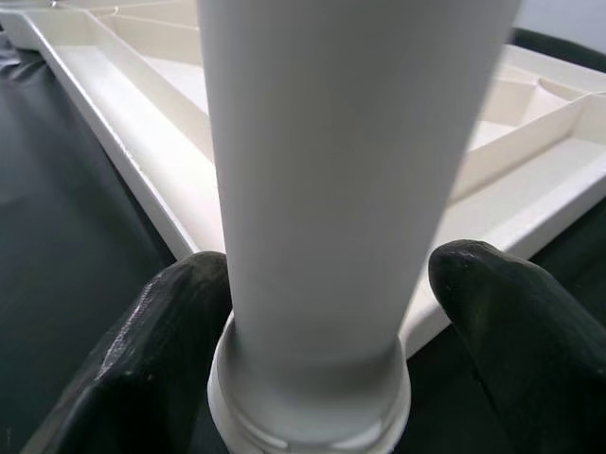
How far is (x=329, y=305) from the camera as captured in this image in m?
0.064

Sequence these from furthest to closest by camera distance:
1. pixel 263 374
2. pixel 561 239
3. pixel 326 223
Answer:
1. pixel 561 239
2. pixel 263 374
3. pixel 326 223

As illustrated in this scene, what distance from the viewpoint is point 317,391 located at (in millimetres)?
76

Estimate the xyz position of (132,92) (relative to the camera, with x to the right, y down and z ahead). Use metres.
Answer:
(-0.125, -0.096, 0.282)

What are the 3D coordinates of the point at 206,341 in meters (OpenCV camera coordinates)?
(-0.018, 0.023, 0.072)

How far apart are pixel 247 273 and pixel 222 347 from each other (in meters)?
0.025

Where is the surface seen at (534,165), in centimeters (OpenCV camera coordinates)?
(14.5, -3.5, 23.7)

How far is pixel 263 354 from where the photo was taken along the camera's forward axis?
76mm

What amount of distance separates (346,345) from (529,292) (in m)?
0.034

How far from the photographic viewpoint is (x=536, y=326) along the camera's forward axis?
6.3cm

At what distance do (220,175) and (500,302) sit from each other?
0.057 metres

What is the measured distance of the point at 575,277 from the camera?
0.562 ft

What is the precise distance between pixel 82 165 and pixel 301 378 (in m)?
0.223

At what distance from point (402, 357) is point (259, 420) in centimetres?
3.6

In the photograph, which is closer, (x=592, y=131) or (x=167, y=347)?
(x=167, y=347)

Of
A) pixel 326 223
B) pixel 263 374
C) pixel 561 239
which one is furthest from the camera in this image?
pixel 561 239

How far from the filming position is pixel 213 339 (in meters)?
0.074

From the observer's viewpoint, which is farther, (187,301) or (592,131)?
(592,131)

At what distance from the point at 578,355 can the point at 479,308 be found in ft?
0.074

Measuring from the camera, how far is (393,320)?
75 mm

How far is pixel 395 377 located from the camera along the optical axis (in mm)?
85

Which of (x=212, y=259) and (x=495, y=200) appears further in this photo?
(x=495, y=200)

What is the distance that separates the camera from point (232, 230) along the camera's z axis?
0.065 m
